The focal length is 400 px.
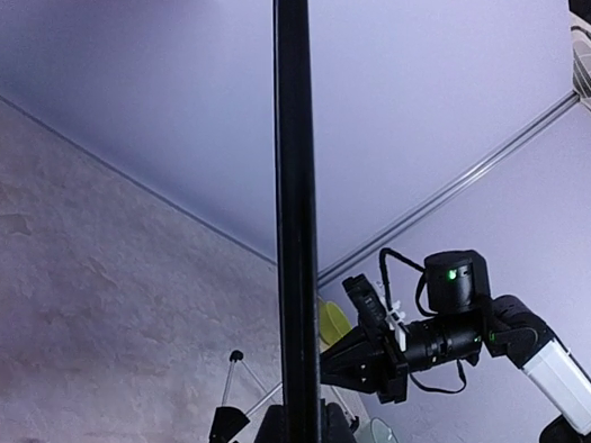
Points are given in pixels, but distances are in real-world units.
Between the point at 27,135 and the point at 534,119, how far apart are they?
3.716ft

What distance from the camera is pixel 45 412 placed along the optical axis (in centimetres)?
26.1

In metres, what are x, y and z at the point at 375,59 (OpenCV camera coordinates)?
(0.139, -0.283, 0.645)

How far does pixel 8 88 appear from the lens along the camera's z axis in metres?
0.446

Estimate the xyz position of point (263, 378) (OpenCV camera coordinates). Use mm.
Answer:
(-49, 244, 586)

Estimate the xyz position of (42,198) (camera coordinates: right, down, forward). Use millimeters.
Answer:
(-301, -27, 407)

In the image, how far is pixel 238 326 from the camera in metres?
0.622

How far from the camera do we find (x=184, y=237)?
652mm

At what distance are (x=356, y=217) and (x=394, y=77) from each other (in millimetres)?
386

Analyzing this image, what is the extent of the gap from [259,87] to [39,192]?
1.207 ft

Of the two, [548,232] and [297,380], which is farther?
[548,232]

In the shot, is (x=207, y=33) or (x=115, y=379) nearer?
(x=115, y=379)

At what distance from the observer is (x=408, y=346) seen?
0.401m

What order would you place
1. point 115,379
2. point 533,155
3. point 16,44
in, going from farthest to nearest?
1. point 533,155
2. point 16,44
3. point 115,379

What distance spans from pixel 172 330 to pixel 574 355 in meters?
0.824

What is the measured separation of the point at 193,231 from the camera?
2.258ft

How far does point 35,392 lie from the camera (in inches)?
10.43

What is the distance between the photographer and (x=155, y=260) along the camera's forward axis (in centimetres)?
54.4

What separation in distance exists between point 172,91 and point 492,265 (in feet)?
2.643

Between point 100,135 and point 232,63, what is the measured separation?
0.772ft

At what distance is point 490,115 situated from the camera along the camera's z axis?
2.819 feet

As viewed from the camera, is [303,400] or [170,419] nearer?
[303,400]

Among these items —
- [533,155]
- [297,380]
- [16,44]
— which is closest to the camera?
[297,380]
